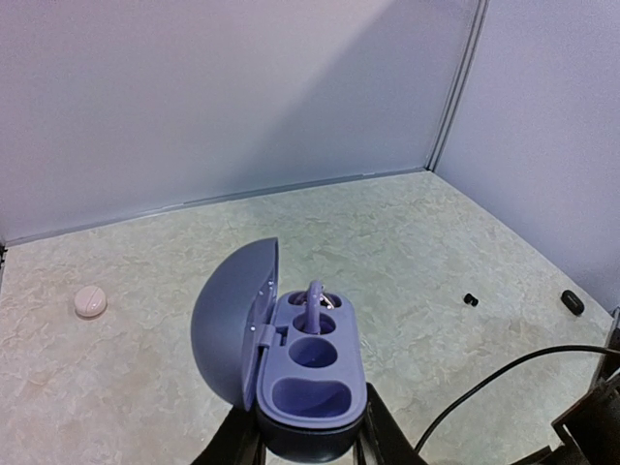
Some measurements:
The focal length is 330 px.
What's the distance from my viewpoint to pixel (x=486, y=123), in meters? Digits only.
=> 0.839
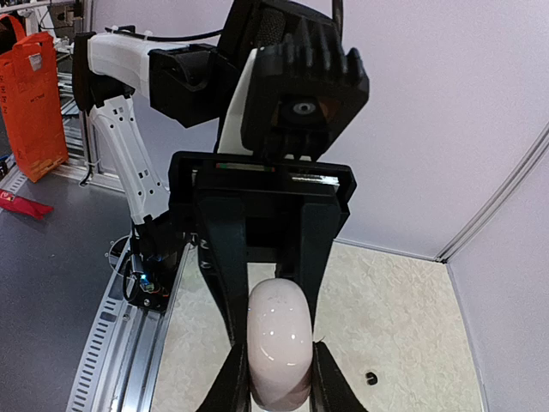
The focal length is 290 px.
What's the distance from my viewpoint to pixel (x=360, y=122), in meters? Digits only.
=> 0.541
